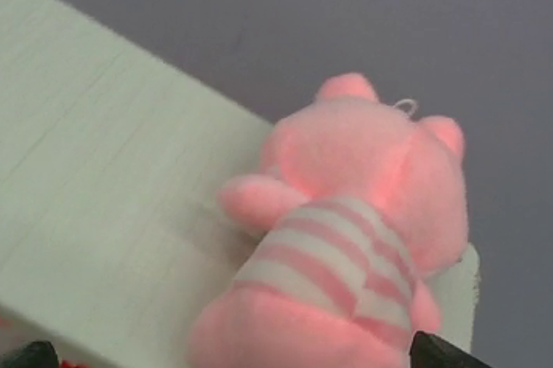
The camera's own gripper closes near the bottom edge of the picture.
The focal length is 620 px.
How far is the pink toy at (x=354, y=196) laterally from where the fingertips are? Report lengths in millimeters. I'd say 50 mm to the right.
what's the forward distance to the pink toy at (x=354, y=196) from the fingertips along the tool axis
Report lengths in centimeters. Looks like 11.7 cm.
